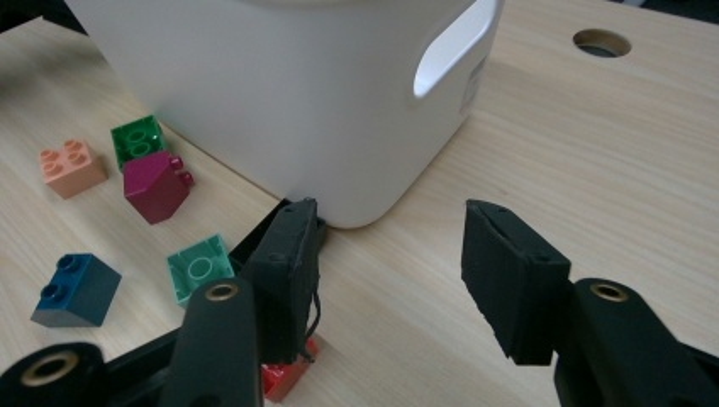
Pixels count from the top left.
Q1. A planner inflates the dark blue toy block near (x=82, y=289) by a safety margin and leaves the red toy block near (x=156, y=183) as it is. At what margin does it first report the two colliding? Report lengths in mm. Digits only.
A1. 37

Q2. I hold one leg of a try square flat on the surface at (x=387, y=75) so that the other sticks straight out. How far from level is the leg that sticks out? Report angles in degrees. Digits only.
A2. 4

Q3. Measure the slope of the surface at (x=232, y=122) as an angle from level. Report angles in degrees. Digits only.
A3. 87

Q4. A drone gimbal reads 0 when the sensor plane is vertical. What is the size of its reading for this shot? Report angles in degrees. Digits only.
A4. 54

